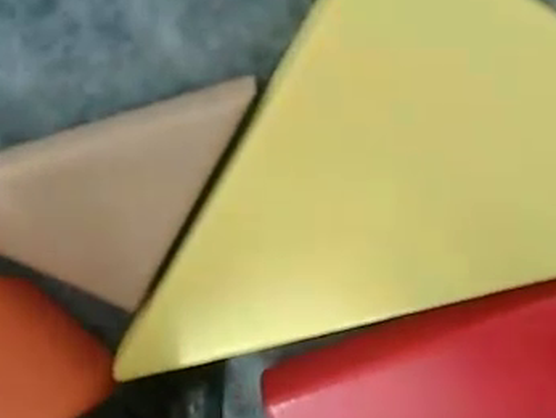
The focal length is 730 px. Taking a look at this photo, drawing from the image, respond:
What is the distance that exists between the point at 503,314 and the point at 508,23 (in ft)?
0.132

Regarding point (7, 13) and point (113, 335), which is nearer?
point (7, 13)

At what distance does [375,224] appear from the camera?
99mm

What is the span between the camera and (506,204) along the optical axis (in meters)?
0.099

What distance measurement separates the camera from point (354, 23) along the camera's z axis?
87 millimetres

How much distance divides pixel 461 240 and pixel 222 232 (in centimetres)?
3.3

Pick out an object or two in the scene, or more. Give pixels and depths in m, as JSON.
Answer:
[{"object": "yellow triangle", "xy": [463, 174], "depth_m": 0.097}, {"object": "red triangle", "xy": [479, 401], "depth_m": 0.112}, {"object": "tan triangle", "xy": [85, 200], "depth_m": 0.095}]

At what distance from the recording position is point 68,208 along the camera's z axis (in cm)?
9.6

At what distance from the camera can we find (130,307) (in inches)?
4.12

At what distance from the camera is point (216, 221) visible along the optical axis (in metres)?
0.097

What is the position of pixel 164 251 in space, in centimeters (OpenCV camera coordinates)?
(-1.6, 0.6, 10.0)

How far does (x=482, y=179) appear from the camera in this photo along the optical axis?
0.097 metres

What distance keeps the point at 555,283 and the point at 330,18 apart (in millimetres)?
50

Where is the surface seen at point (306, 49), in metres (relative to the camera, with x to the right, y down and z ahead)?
(0.003, -0.019, 0.088)

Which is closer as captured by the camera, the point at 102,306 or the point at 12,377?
the point at 12,377

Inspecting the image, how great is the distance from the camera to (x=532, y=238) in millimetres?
102

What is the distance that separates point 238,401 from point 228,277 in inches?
1.08
